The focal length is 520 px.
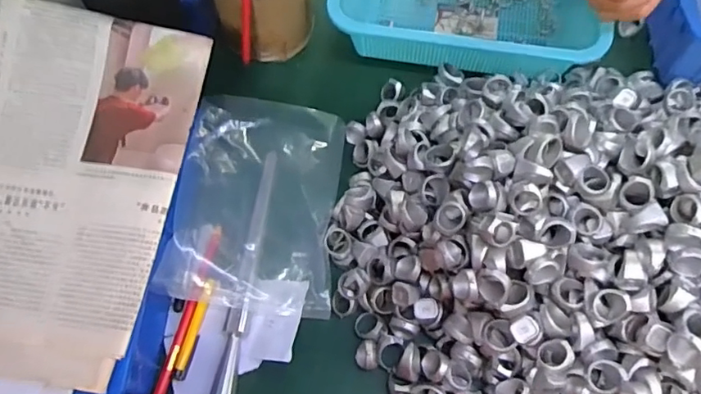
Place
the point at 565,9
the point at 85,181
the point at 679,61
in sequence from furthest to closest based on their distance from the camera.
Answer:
the point at 565,9 → the point at 679,61 → the point at 85,181

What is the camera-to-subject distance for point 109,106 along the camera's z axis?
0.419 metres

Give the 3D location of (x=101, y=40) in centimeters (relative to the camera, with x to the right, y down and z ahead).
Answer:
(-19.7, -12.3, 42.0)

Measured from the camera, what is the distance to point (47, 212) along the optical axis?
0.394 meters

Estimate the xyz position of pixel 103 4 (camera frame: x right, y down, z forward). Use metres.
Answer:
(-0.203, -0.157, 0.436)

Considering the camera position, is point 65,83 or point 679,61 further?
point 679,61

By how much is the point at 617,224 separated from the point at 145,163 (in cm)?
36.5

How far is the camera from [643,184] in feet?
1.278

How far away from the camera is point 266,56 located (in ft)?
1.838

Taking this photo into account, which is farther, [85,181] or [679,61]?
[679,61]

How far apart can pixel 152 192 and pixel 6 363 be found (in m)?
0.156

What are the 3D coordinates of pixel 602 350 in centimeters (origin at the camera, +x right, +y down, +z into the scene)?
(18.3, 11.2, 36.8)

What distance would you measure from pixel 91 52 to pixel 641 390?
0.480 meters

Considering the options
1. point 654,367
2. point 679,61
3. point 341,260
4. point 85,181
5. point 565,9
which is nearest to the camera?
point 654,367

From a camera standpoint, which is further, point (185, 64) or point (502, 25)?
point (502, 25)

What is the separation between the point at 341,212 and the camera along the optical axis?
1.541 ft

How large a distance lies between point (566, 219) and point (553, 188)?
0.093 ft

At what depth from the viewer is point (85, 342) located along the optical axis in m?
0.356

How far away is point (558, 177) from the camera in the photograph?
408mm

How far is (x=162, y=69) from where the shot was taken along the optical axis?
424 millimetres

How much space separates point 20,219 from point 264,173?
20.4cm

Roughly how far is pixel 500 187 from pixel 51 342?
348 mm

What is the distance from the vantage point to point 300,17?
544mm
